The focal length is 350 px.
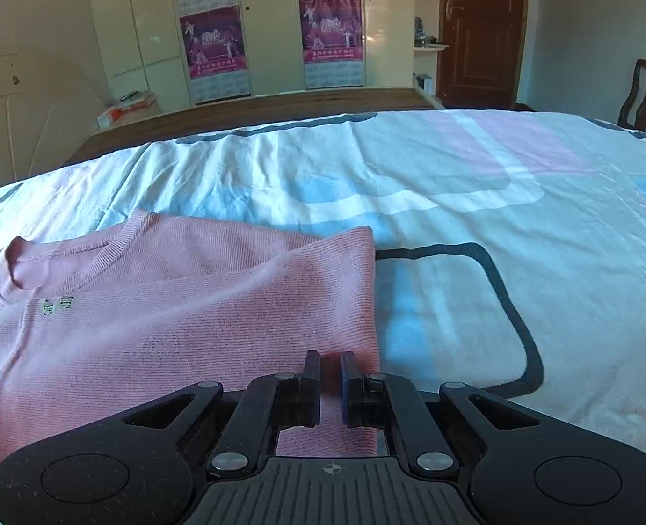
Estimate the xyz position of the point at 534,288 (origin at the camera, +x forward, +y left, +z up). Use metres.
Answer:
(0.183, -0.128, -0.015)

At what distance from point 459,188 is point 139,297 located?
24.7 cm

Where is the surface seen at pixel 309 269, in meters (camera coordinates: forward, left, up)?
(0.196, 0.008, -0.004)

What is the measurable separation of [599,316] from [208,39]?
2.380 m

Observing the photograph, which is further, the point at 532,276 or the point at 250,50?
the point at 250,50

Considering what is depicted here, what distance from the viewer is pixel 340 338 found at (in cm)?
16.3

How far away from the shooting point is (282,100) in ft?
5.232

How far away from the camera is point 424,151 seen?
12.22 inches

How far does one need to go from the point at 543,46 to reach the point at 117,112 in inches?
131.44

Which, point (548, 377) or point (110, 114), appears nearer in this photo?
point (548, 377)

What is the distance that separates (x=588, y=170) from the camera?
0.279m

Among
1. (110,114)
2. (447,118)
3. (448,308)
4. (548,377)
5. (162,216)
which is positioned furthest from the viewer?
(110,114)

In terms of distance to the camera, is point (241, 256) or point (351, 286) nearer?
point (351, 286)

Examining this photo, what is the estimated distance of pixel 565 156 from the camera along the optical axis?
11.72 inches

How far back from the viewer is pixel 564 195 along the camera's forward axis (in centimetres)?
24.8

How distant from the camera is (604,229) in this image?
0.701 feet

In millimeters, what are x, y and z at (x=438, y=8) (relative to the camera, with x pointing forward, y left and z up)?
(2093, -878, 2009)

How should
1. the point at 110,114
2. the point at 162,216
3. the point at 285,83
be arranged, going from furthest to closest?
1. the point at 285,83
2. the point at 110,114
3. the point at 162,216

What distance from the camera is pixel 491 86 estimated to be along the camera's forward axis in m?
2.578

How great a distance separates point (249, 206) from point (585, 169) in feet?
1.099

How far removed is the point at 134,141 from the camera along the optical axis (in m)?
1.442

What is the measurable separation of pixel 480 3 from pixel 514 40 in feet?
1.575

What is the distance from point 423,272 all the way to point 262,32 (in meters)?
2.226
